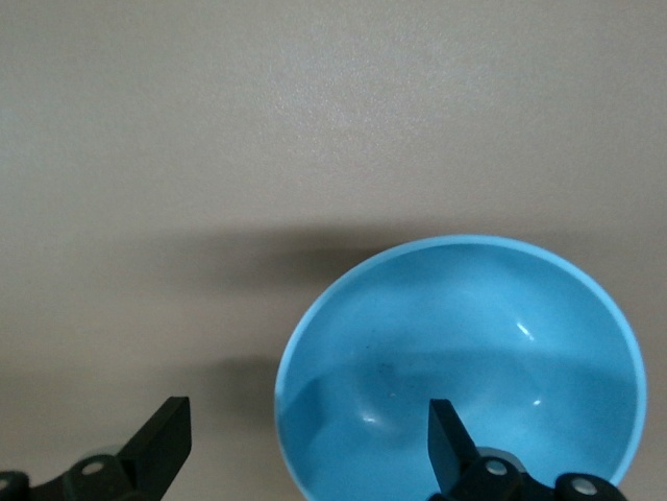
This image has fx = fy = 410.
(1) Quick one: fingertip distance to the blue bowl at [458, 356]?
(A) 0.07 m
(B) 0.05 m
Solution: A
